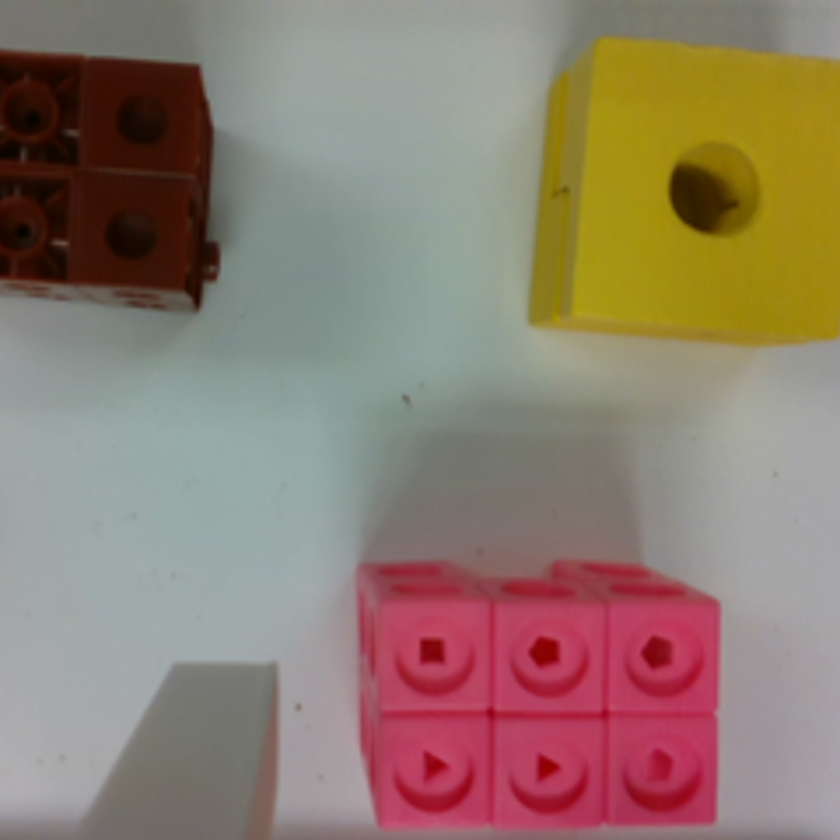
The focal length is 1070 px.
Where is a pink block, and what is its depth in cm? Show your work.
Location: (663, 757)
Endpoints: (610, 770), (715, 770)
Apparent size = 715 - 610 = 105 px
True size ≈ 1.8 cm
Depth = focal length · true size / apparent size = 1070 · 1.8 / 105 = 18.3 cm
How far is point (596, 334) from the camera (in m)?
0.224
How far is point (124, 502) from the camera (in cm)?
21.9
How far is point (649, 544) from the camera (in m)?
0.226
